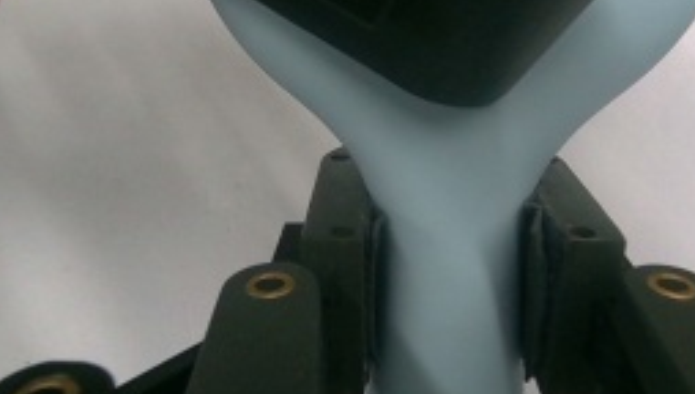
- Please tell me the depth of the point at x=633, y=269 as seen from the camera.
A. 7.3 cm
B. 3.5 cm
C. 32.3 cm
D. 15.4 cm
- A
- whats closer to the camera the point at x=58, y=190 or the point at x=392, y=225
A. the point at x=392, y=225
B. the point at x=58, y=190
- A
- I wonder if the point at x=581, y=86 is further away from the camera than the point at x=658, y=217.
A. No
B. Yes
- A
